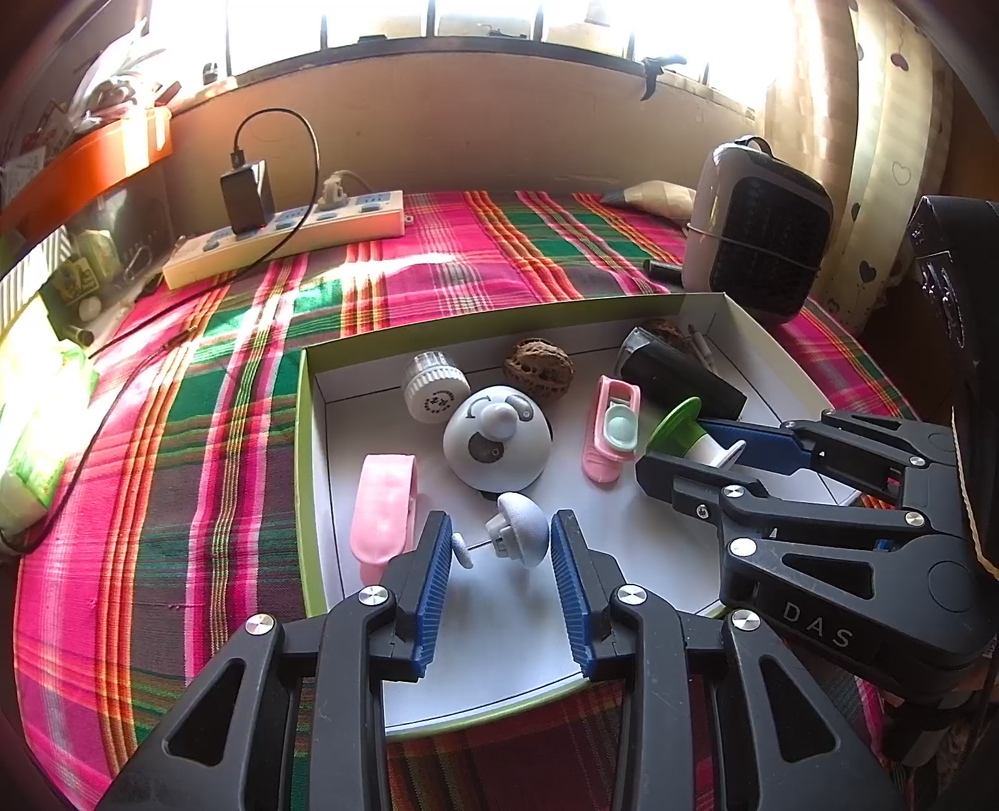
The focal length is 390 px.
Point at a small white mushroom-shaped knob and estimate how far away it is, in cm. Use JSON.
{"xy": [522, 534], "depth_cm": 10.6}
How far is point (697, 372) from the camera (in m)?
0.160
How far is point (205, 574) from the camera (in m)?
0.113
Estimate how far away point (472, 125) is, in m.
0.390
